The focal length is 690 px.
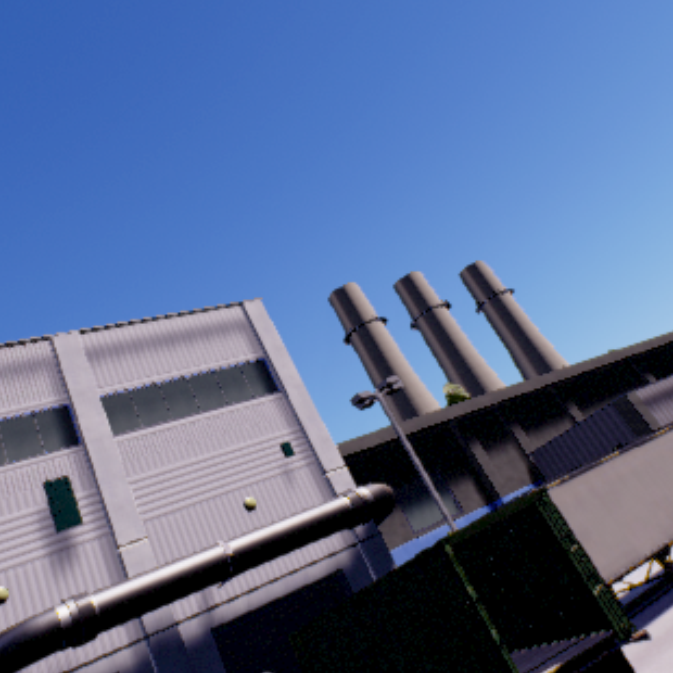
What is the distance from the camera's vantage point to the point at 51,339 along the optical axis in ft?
76.7

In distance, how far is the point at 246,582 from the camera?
74.9ft

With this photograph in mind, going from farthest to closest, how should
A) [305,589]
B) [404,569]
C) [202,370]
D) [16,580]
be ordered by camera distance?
[202,370]
[305,589]
[16,580]
[404,569]

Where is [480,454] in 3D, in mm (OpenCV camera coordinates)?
(8102, 6657, 44624)

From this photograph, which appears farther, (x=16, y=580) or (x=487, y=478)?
(x=487, y=478)

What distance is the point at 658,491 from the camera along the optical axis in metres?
23.7

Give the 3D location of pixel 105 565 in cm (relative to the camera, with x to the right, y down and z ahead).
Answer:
(-699, 663, 2087)

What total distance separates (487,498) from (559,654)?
3265 centimetres

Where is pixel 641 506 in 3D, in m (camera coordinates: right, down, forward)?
(8.67, 4.75, 22.94)

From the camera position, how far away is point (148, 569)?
69.7 feet

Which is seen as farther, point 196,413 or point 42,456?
point 196,413

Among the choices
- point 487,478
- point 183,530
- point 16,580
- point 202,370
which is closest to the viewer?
point 16,580

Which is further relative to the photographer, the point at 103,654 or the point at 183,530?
the point at 183,530

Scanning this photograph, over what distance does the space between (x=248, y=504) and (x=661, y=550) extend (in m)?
12.1

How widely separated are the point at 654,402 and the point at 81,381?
105ft

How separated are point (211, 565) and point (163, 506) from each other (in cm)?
282

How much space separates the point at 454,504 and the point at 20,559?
27.5 metres

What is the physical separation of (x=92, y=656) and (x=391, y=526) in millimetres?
21926

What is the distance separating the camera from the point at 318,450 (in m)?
26.5

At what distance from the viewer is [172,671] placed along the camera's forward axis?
2025 cm

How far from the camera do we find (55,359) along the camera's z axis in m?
23.3

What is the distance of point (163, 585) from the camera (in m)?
20.0

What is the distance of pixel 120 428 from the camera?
23.4m
